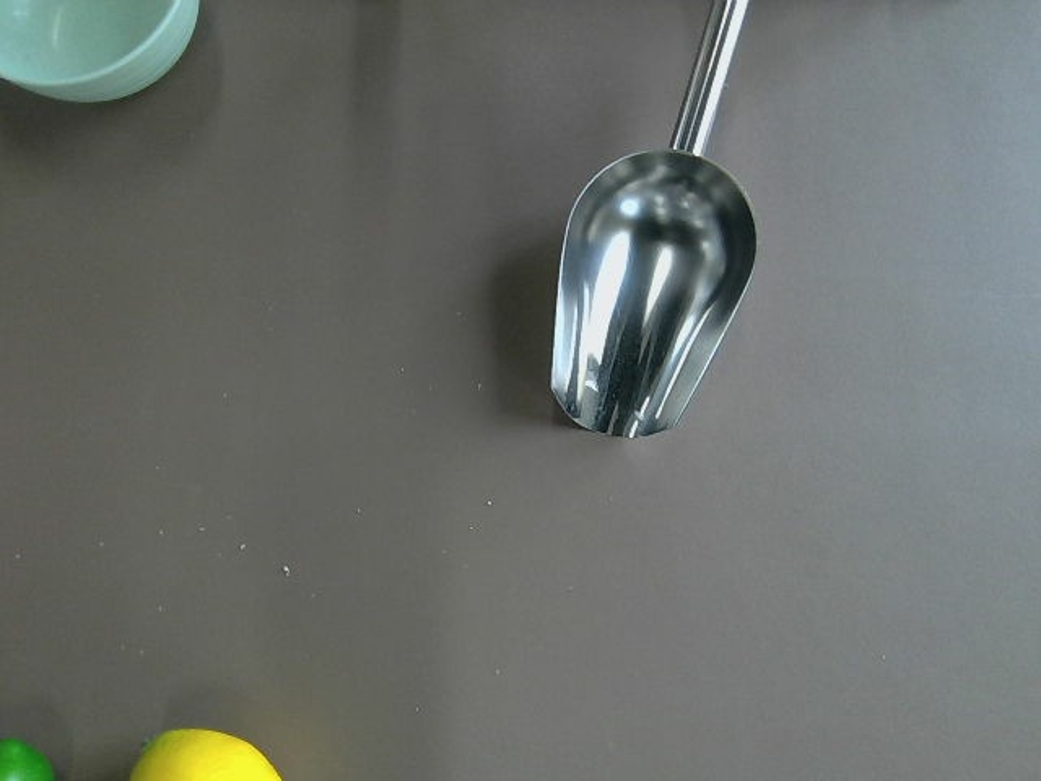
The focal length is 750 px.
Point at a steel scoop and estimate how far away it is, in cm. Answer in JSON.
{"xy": [651, 309], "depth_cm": 39.5}
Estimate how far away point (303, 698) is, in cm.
39.0
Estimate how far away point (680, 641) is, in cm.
39.1
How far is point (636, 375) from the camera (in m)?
0.392
